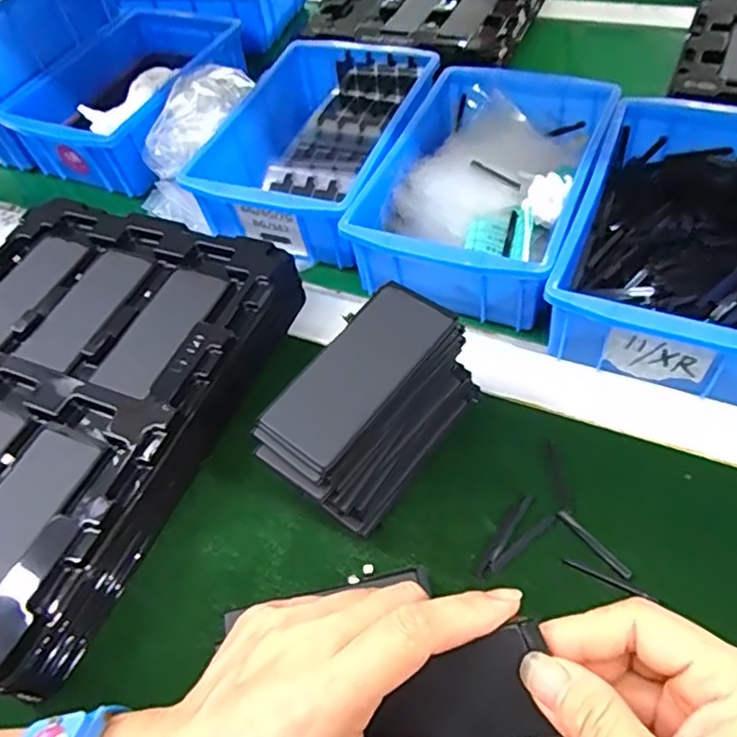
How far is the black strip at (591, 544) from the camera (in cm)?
30.2
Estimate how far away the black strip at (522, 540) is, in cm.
30.7
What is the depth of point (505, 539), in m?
0.31
